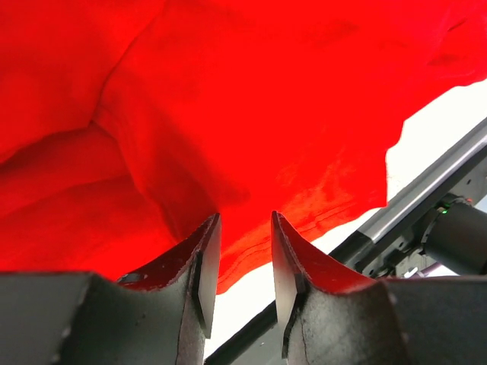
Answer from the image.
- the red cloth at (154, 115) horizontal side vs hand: left
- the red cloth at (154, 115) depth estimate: 12 cm
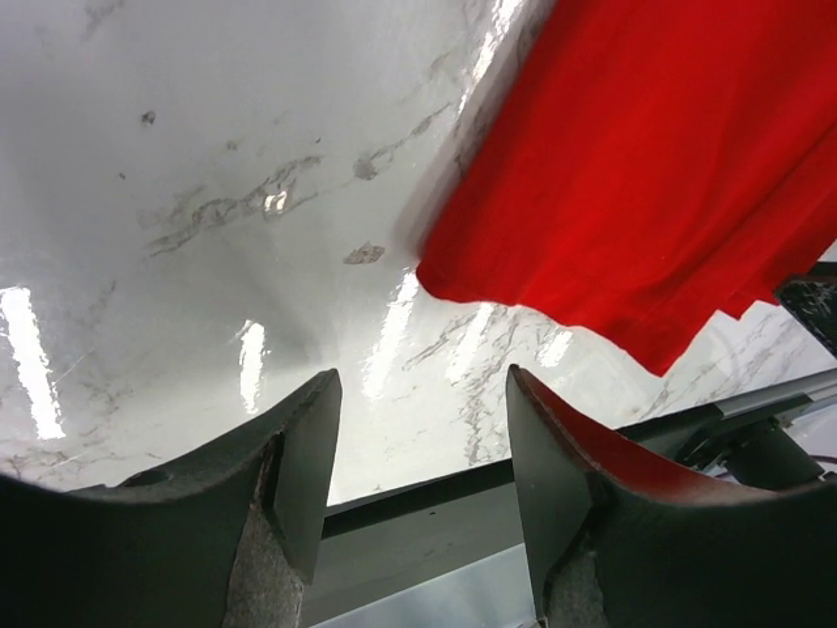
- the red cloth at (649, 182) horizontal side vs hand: right
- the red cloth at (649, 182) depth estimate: 16 cm
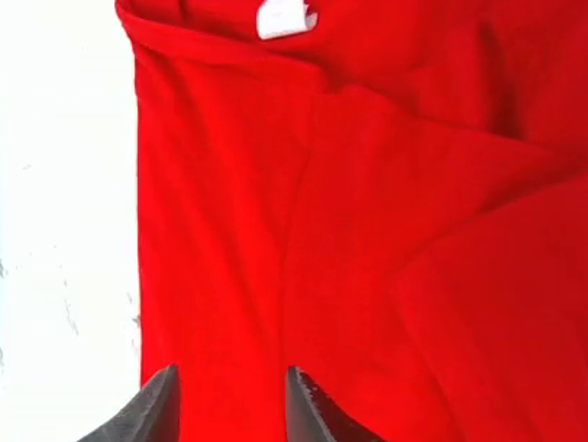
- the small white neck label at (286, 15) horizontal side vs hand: right
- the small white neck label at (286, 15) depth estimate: 25 cm
